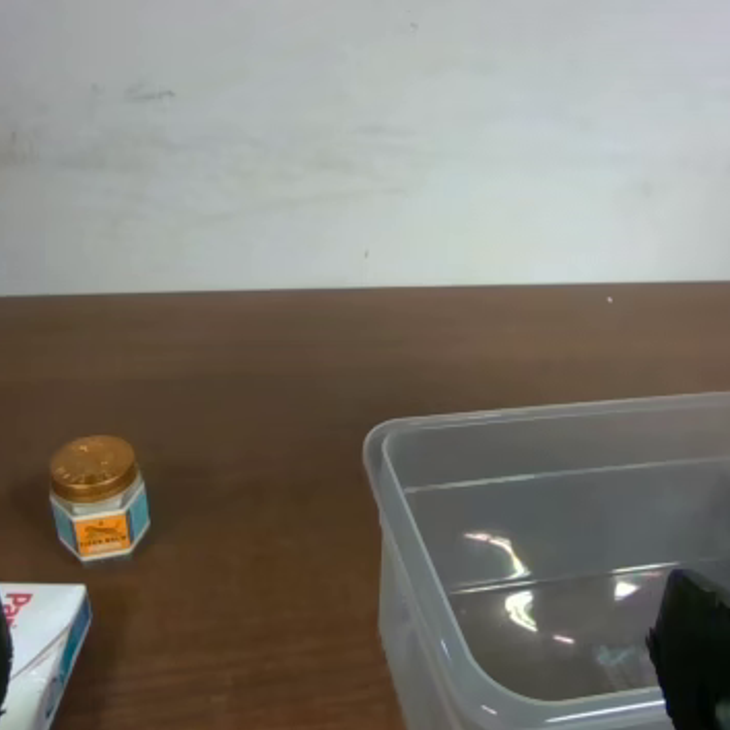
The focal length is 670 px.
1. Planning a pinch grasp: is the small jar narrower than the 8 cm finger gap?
yes
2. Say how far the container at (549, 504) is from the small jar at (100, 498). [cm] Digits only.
20.2
